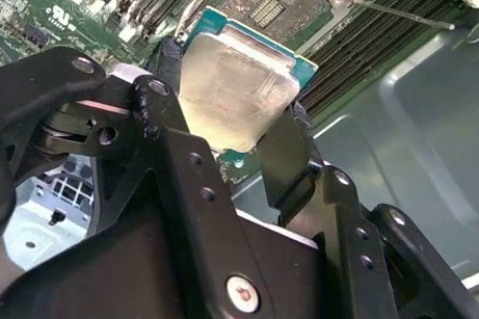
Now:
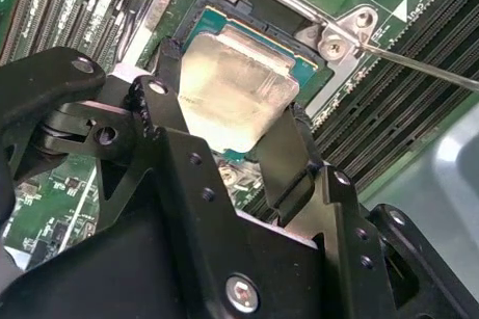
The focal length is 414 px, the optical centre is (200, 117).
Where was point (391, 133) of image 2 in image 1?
[358, 63]
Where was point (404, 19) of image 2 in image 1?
out of view
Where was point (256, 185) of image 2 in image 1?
hidden
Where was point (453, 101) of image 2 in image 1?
[397, 48]
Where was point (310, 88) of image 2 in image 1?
[317, 23]
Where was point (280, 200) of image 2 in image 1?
on the gripper
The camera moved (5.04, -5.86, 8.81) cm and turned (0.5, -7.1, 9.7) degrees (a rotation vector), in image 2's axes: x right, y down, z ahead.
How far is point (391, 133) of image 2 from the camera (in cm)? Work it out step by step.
Same point in image 1: (358, 63)
Lens distortion: small
Corrected for the turn = (358, 63) rotated by (-0.5, 7.1, -9.7) degrees = (407, 32)
Parallax in y = 32 - 133 = -101 px
Pixels from centre = 32 - 117 = -85 px
Depth = (focal length * move down - pixels from centre * move ahead) / parallax = (414 * (-5.86) - (-85) * 8.81) / (-101) = (-2426.04 - (-748.85)) / (-101) = -1677.19 / (-101) = 16.6 cm
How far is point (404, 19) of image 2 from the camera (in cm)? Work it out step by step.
Same point in image 1: out of view, so can't triangulate
Depth ≈ 14.1 cm
